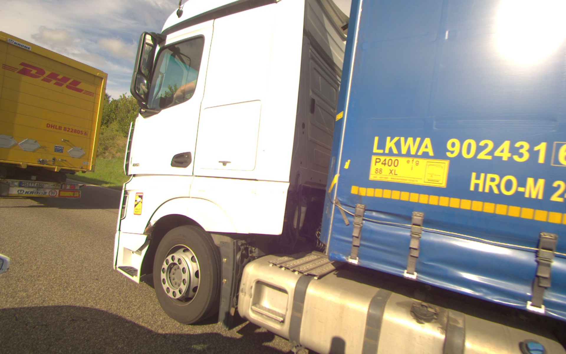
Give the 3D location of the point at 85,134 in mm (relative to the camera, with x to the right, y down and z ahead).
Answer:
(-5721, -1403, 8356)

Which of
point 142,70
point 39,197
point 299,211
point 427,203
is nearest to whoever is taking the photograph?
point 427,203

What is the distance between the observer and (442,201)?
1752mm

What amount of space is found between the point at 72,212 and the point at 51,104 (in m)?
2.81

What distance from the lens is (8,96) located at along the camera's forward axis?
691cm

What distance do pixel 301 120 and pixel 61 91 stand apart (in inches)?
317

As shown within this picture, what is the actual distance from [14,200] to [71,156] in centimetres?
244

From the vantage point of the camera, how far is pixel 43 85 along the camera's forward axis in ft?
24.4

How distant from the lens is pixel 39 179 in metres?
9.20

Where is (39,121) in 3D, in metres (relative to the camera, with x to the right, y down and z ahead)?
(-6.28, -1.56, 7.46)

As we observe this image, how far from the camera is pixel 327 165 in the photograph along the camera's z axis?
355 centimetres

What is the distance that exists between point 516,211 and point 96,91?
395 inches

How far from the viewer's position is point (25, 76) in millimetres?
7098

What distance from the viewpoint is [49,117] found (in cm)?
763

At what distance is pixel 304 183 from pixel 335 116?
3.91 feet

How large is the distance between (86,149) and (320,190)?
7.98 metres

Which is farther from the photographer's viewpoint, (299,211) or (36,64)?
(36,64)

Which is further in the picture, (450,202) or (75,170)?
(75,170)

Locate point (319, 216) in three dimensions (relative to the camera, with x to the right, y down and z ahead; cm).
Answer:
(55, 48, 461)

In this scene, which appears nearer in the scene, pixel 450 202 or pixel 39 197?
pixel 450 202

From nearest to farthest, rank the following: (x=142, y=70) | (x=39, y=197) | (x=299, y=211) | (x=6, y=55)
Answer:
(x=299, y=211) < (x=142, y=70) < (x=6, y=55) < (x=39, y=197)

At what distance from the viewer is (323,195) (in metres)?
3.99

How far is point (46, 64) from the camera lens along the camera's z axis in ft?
24.4
